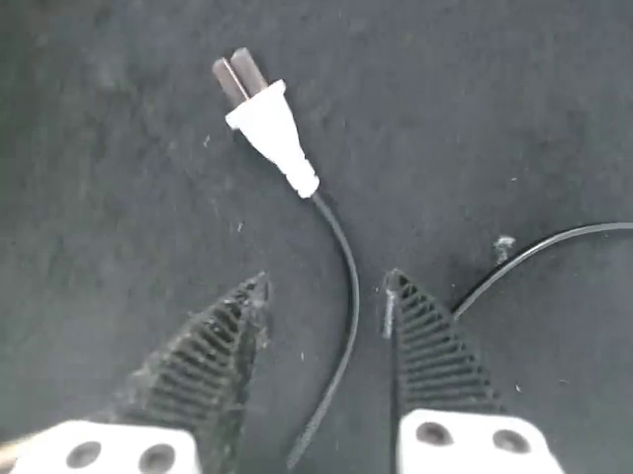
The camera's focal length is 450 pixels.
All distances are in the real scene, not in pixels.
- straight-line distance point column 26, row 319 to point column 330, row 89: 14.0 cm
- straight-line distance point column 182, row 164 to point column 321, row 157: 5.2 cm
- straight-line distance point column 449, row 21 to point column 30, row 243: 17.3 cm
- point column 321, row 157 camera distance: 17.1 cm
